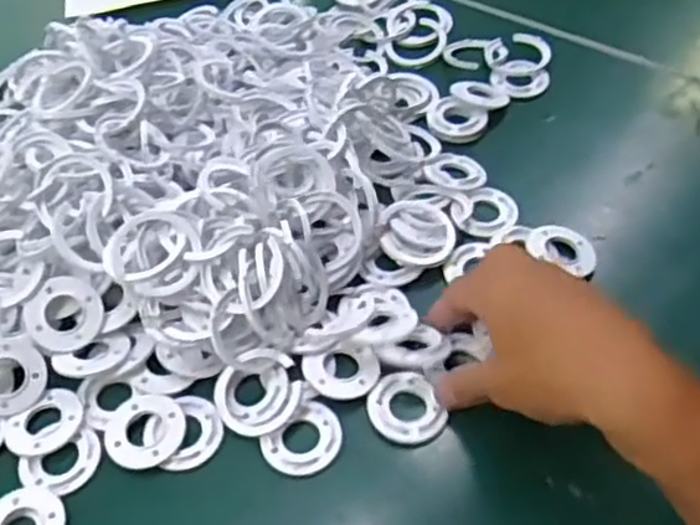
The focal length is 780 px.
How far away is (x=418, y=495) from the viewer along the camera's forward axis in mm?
415

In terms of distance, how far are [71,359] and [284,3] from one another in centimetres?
38.6

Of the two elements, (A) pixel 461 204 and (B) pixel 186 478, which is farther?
(A) pixel 461 204

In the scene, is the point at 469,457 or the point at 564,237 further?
the point at 564,237

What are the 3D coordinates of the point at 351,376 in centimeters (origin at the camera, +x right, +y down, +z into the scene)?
(0.1, 6.7, 45.8)

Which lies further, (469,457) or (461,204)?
(461,204)

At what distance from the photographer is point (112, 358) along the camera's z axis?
0.458 meters

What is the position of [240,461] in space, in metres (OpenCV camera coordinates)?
(-0.061, 0.110, 0.432)

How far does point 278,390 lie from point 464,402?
0.105 metres

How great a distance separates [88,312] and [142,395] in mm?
61

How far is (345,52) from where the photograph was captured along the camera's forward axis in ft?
2.129

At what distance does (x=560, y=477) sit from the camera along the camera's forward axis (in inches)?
16.32

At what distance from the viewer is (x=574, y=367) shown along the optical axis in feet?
1.134

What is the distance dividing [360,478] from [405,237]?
16.1 cm

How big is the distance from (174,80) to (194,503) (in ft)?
1.014

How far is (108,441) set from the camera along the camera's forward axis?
43.5 cm

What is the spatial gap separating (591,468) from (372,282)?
17.1 cm

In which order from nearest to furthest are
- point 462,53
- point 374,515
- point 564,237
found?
point 374,515, point 564,237, point 462,53

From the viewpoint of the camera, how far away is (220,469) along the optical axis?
0.430m

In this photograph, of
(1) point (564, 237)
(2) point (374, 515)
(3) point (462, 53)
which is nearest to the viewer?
(2) point (374, 515)

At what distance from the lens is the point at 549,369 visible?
13.97 inches

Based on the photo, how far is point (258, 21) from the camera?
0.672 meters

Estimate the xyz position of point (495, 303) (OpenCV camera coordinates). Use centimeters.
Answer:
(7.1, 2.0, 38.3)
